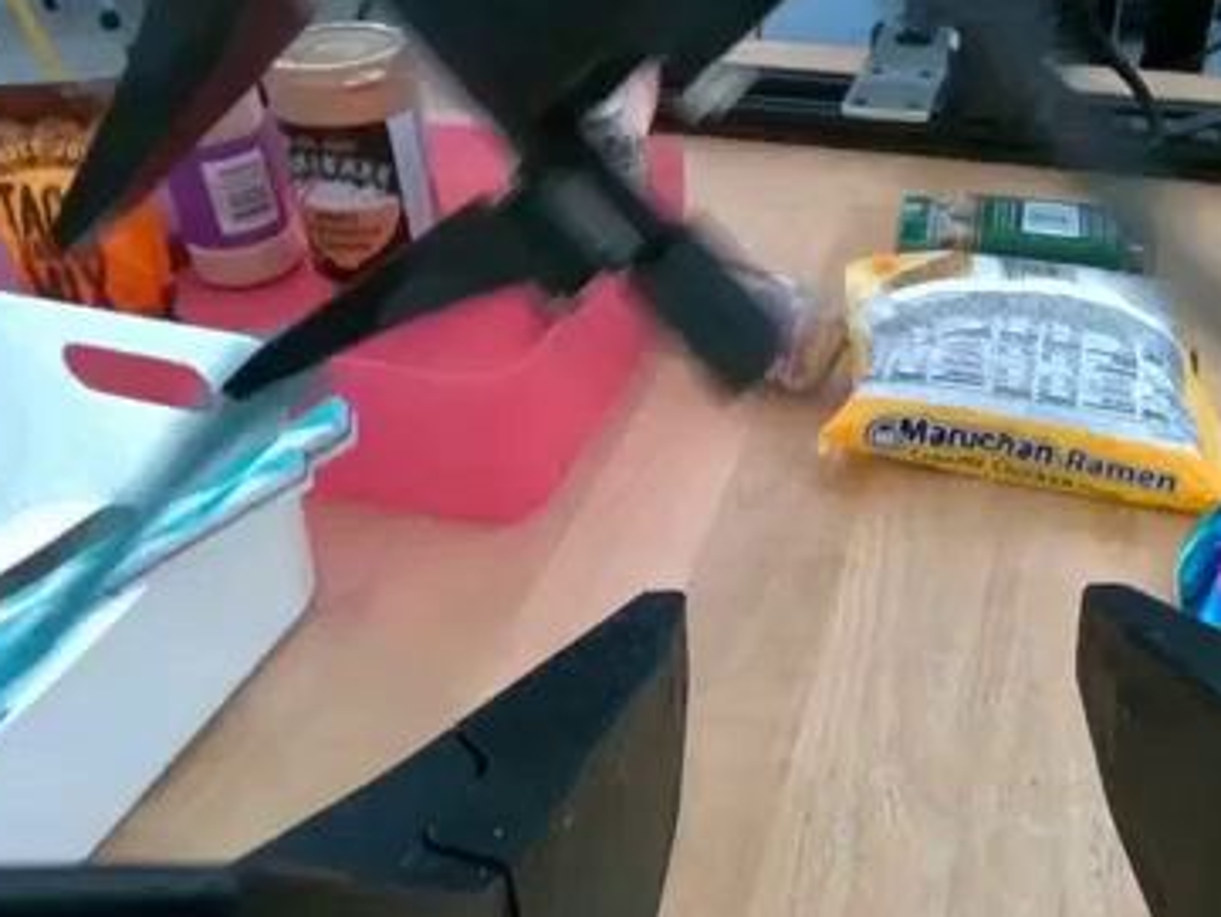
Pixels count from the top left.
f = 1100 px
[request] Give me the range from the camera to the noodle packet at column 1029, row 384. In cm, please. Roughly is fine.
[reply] 38 cm.
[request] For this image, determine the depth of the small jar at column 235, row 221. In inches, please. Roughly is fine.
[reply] 19 in.
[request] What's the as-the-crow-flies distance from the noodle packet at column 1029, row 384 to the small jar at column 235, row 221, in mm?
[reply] 352 mm.
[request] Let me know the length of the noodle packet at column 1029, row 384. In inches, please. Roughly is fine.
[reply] 5 in.
